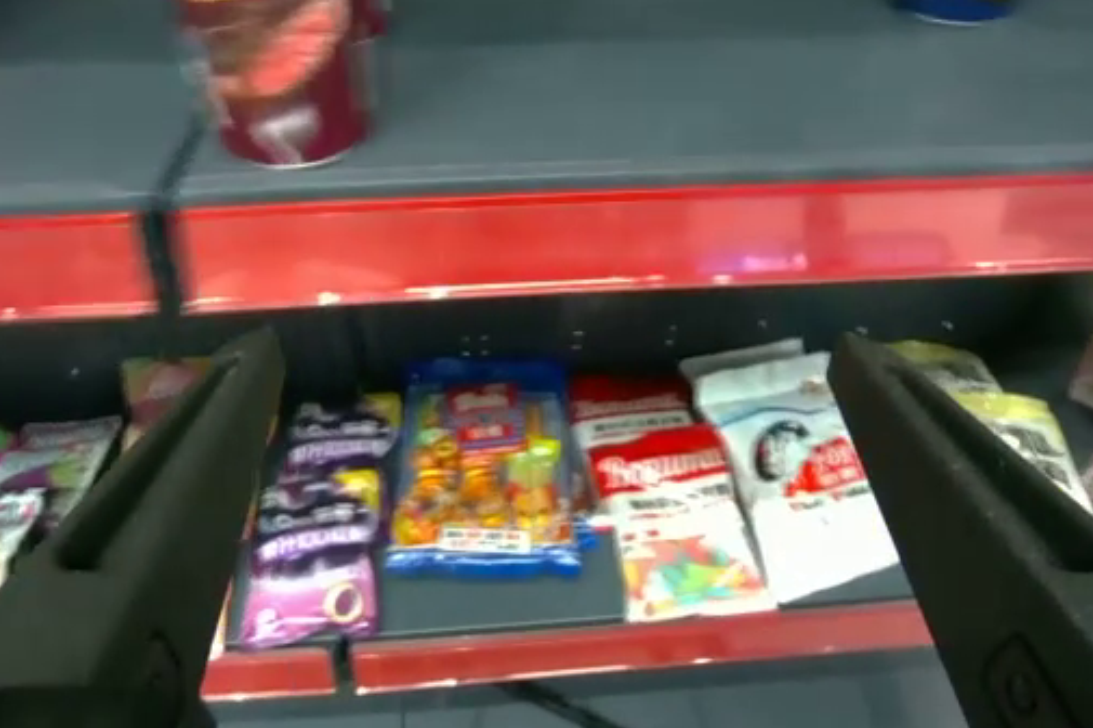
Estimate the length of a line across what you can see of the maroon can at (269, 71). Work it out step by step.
Real size ~ 5.8 cm
Edges: (205, 80), (357, 61)
Apparent size = sqrt((357 - 205)**2 + (80 - 61)**2) = 153 px
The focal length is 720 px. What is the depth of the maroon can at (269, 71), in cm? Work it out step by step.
Distance from the camera = focal length * real size / apparent size = 720 * 5.8 / 153 = 27.3 cm
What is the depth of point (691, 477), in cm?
63.4
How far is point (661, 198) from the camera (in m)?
0.286
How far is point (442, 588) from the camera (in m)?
0.604
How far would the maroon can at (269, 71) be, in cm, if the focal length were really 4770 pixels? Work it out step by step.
Distance from the camera = focal length * real size / apparent size = 4770 * 5.8 / 153 = 180.8 cm
